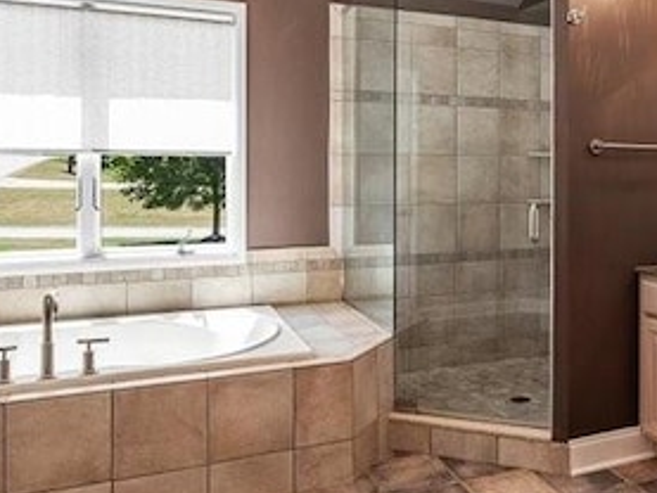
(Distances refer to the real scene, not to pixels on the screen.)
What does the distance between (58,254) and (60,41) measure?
952mm

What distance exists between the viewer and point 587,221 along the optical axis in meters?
2.65

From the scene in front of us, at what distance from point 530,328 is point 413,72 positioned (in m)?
1.31

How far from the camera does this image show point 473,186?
11.0 ft

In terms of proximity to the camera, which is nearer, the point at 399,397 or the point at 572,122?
the point at 572,122

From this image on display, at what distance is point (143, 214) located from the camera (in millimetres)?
3677

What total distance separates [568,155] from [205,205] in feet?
6.06

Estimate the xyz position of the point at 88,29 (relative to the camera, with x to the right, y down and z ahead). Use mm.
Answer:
(-1035, -979, 3430)

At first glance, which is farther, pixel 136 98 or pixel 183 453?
pixel 136 98

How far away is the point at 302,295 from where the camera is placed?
3.73 meters

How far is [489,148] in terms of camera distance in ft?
10.7

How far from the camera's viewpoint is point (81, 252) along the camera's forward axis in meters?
3.61

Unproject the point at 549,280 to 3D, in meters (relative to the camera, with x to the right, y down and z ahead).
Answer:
(0.86, 0.13, 2.77)

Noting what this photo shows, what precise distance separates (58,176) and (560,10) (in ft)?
7.69

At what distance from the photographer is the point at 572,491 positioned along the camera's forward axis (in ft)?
8.55

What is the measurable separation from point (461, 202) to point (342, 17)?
113cm

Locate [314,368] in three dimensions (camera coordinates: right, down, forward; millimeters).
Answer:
(-31, 428, 2737)

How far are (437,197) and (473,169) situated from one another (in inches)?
8.6

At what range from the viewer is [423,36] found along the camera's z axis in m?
3.36

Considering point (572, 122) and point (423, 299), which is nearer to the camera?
point (572, 122)

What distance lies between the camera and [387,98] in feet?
11.3
